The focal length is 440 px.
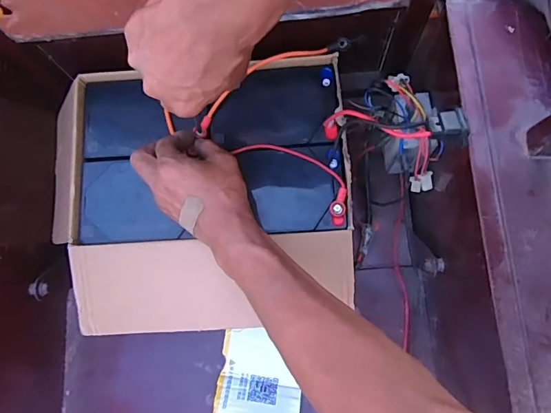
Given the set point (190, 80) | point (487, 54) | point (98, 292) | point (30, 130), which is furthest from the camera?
point (30, 130)

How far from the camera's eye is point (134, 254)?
46.8 centimetres

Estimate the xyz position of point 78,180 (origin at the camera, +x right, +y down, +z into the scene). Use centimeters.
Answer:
(-22.1, -2.9, 49.1)

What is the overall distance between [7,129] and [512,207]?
0.525 meters

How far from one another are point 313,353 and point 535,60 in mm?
343

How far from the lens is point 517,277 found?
0.371m

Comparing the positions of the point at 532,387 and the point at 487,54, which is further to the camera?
the point at 487,54

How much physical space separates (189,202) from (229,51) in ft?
0.537

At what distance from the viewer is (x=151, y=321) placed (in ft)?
1.556

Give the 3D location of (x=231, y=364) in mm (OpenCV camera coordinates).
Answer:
(-55, 199, 549)

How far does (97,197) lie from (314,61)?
0.290 metres

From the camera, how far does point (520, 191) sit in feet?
1.269

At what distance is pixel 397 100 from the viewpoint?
48.3cm

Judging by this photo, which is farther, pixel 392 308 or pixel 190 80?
pixel 392 308

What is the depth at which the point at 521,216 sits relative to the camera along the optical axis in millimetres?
383

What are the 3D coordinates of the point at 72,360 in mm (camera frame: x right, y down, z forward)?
(-261, 198, 561)

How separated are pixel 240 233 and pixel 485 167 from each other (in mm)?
229

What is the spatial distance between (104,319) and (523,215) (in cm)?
43.2

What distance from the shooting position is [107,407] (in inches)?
21.51

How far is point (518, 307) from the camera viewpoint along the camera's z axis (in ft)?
1.196

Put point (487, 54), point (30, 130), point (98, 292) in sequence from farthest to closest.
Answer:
point (30, 130), point (98, 292), point (487, 54)

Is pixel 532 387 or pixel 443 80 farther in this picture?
pixel 443 80

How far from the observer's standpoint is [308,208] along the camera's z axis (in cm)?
47.6
